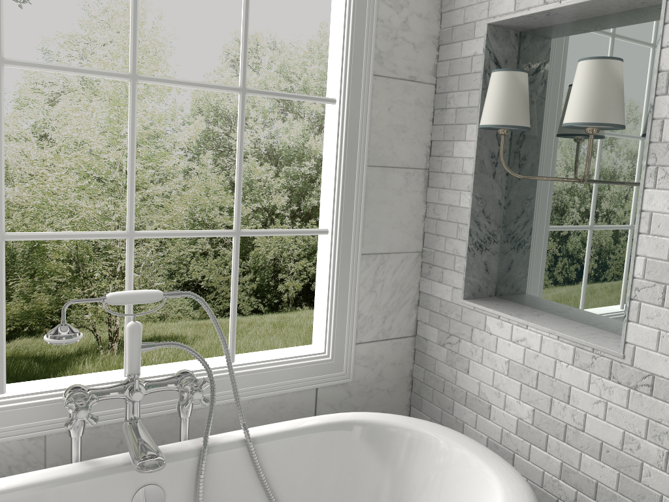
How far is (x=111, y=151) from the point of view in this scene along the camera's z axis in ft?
21.8

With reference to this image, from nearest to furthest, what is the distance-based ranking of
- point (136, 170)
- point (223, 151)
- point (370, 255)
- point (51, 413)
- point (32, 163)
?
point (51, 413) → point (370, 255) → point (32, 163) → point (136, 170) → point (223, 151)

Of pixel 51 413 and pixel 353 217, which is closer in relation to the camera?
pixel 51 413

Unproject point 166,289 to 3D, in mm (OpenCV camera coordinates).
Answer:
(-2089, 777, 7189)

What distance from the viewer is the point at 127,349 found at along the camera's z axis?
1808 mm

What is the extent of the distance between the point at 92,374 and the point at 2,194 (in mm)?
687

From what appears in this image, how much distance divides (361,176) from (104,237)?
101cm

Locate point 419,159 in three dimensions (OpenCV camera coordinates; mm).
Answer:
(368, -291, 2501)

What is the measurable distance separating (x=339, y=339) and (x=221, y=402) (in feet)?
1.76

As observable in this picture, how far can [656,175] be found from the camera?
1675mm

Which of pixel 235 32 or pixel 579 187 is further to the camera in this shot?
pixel 235 32

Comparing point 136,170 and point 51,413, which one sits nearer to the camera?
point 51,413

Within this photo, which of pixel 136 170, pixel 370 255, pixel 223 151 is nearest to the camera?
pixel 370 255

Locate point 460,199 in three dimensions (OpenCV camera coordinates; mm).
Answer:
(516, -110, 2364)

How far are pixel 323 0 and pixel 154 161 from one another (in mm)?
3137

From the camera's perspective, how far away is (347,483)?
208cm

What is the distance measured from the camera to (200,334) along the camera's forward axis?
7496 mm

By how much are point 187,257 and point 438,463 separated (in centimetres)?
573

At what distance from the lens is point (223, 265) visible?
7537mm

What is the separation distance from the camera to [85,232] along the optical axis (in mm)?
1880

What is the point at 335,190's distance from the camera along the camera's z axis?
2.31 m

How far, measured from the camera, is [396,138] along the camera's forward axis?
2.42 m

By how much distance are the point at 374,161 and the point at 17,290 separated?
17.9 feet
